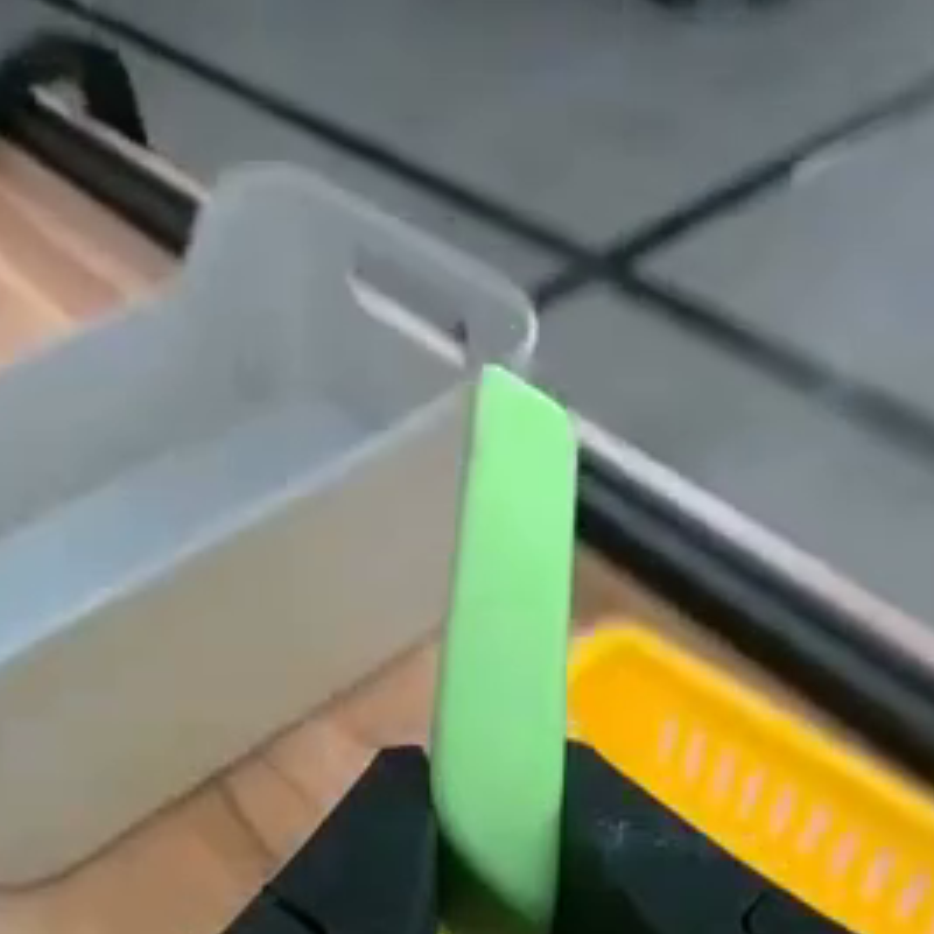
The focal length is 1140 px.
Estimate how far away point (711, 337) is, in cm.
180.8
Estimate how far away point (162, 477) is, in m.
0.37
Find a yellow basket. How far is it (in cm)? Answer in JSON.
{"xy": [855, 837], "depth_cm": 21.6}
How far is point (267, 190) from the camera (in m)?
0.34
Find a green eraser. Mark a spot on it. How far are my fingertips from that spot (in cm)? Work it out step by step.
Where the fingertips would meet: at (504, 807), depth: about 10.9 cm
Green eraser: at (505, 715), depth: about 9.9 cm
Forward = object depth - fingertip depth = 9.9 - 10.9 = -1.0 cm
Right of the fingertips: about -0.1 cm
Down from the fingertips: about -1.0 cm
Straight-line distance = sqrt(forward^2 + right^2 + down^2) = sqrt((-1.0)^2 + (-0.1)^2 + (-1.0)^2) = 1.4 cm
